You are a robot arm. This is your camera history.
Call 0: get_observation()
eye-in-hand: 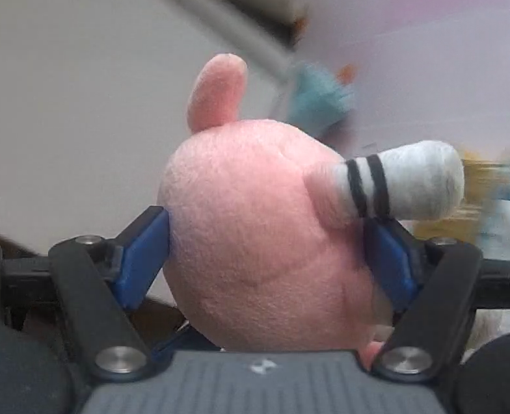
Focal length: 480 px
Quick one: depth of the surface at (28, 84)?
39.3 cm.

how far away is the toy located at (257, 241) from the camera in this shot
11.8 cm.

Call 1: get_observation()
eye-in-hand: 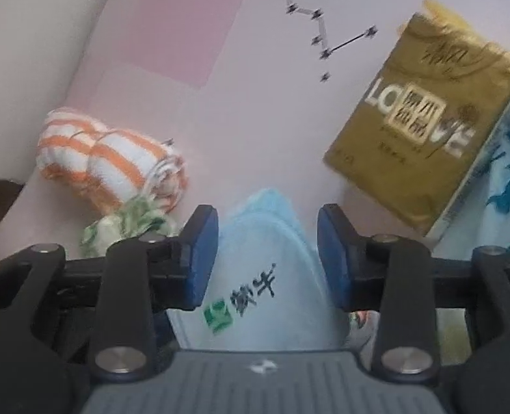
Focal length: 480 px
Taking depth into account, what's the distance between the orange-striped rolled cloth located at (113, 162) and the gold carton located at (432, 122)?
15.9 cm.

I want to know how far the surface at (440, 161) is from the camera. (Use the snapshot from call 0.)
10.4 cm.

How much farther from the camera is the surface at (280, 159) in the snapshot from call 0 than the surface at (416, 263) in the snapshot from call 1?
3.6 cm.

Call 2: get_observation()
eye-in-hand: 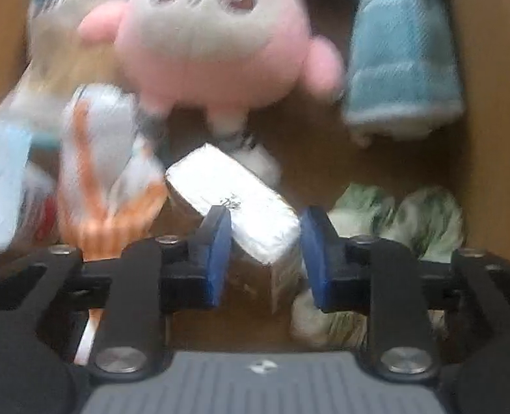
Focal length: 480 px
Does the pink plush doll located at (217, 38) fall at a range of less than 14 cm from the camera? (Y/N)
N.

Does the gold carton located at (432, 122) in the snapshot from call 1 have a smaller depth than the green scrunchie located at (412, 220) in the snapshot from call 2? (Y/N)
Y.

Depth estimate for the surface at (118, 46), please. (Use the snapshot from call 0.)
44.1 cm.

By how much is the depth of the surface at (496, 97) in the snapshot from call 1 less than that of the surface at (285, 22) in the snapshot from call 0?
42.4 cm.

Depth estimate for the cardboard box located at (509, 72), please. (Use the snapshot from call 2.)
15.1 cm.

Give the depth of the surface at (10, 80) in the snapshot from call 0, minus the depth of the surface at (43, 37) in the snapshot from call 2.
11.8 cm.

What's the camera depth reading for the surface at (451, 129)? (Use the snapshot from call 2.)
21.9 cm.

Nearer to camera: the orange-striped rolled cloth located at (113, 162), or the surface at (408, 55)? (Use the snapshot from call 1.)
The surface at (408, 55).

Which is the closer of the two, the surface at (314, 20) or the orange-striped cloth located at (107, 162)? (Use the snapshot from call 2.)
The orange-striped cloth located at (107, 162).

